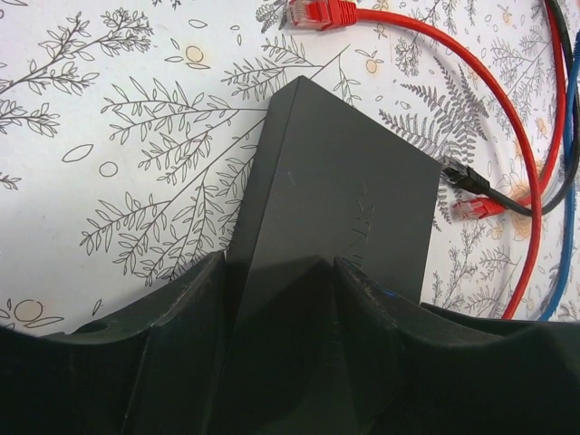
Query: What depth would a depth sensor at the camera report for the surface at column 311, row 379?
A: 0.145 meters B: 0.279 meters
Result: A
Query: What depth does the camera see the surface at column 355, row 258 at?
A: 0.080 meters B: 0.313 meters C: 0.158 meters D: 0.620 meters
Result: C
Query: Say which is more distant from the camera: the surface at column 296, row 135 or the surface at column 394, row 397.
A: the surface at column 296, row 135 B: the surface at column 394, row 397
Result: A
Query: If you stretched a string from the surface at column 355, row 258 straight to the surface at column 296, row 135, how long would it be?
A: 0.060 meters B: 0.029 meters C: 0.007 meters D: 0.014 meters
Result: A
